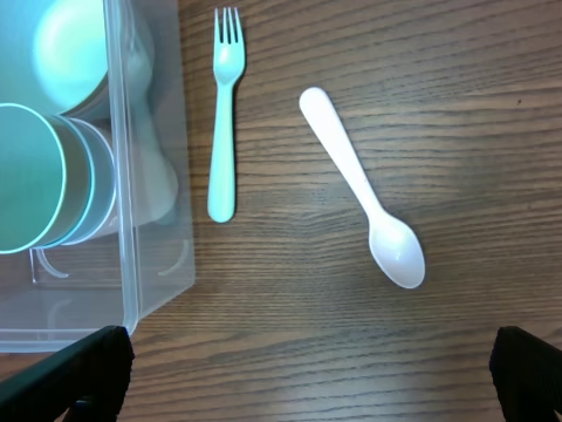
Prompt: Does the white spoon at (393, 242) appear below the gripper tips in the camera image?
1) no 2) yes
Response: 1

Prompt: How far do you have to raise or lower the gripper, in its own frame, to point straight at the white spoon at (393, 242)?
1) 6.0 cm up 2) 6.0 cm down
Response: 2

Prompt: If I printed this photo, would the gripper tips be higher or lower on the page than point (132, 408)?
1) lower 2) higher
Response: 2

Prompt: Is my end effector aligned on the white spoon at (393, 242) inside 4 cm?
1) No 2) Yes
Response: 1

